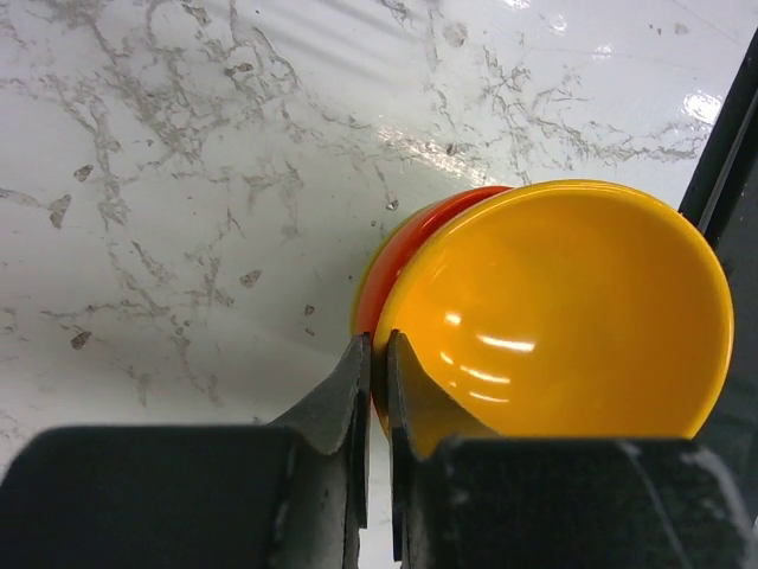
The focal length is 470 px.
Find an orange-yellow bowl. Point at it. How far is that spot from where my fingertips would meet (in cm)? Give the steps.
Where the fingertips would meet: at (380, 344), depth: about 14.9 cm
Orange-yellow bowl: at (566, 307), depth: about 18.1 cm
Forward = object depth - fingertip depth = 18.1 - 14.9 = 3.2 cm
Right of the fingertips: about 7.2 cm
Down from the fingertips: about -1.0 cm
Distance = sqrt(forward^2 + right^2 + down^2) = sqrt(3.2^2 + 7.2^2 + (-1.0)^2) = 7.9 cm
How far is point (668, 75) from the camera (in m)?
0.27
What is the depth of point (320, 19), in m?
0.23
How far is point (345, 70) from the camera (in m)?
0.23
